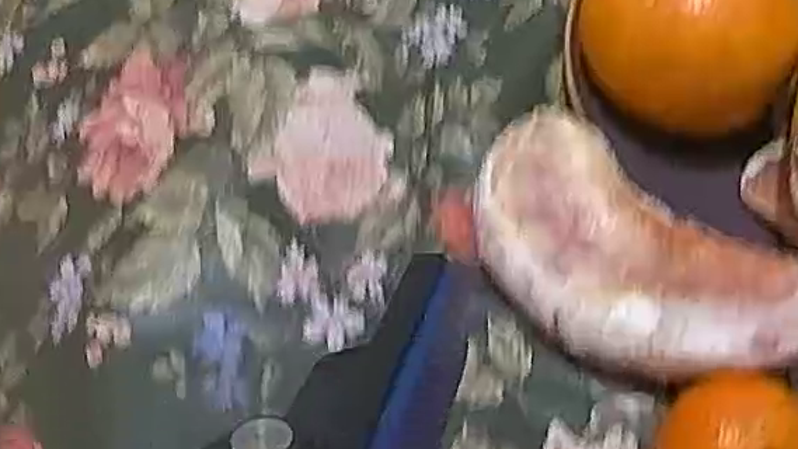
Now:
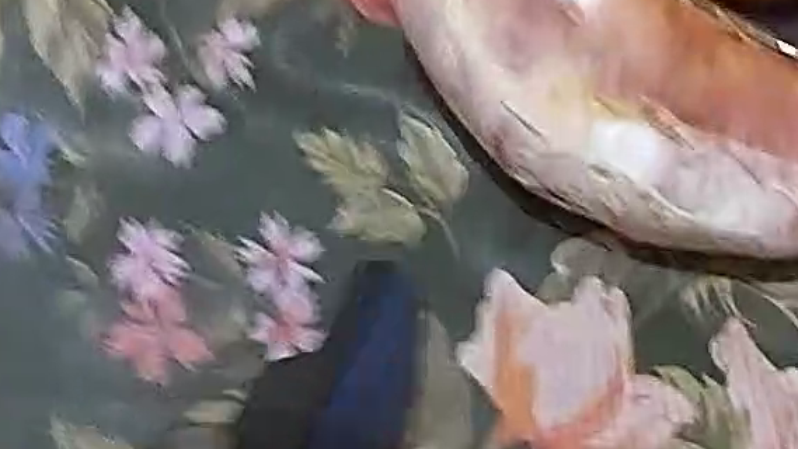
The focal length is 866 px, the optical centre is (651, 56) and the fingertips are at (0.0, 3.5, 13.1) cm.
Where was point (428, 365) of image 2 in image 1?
out of view
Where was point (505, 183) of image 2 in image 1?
[557, 350]
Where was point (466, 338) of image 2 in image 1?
out of view
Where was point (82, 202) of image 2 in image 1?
[268, 373]
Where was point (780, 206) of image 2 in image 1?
[741, 333]
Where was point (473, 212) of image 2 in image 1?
[537, 383]
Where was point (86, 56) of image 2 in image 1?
[265, 274]
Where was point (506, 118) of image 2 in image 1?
[555, 308]
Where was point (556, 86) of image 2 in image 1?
[585, 285]
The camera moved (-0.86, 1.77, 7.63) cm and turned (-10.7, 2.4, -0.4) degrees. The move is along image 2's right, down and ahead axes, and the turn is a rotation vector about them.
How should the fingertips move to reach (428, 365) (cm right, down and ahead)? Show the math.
In image 1: out of view, so can't triangulate
Estimated depth ≈ 12.1 cm
Right of the camera ≈ -3.4 cm
Down from the camera ≈ 4.6 cm
From the fingertips = (right, down, depth) − fingertips = (-3.4, 4.6, 12.1) − (0.0, 3.5, 13.1) = (-3.4, 1.1, -1.0) cm
Between the fingers? maybe
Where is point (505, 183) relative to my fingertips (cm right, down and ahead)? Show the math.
In image 1: (557, 350)
Lens distortion: too large to triangulate
Estimated depth ≈ 14.2 cm
Right of the camera = (x − centre x) × depth / focal length = (505 − 651) × 14.2 / 866 = -2.4 cm
Down from the camera = (y − centre y) × depth / focal length = (183 − 56) × 14.2 / 866 = 2.1 cm
From the fingertips = (right, down, depth) − fingertips = (-2.4, 2.1, 14.2) − (0.0, 3.5, 13.1) = (-2.4, -1.4, 1.1) cm
Between the fingers? maybe
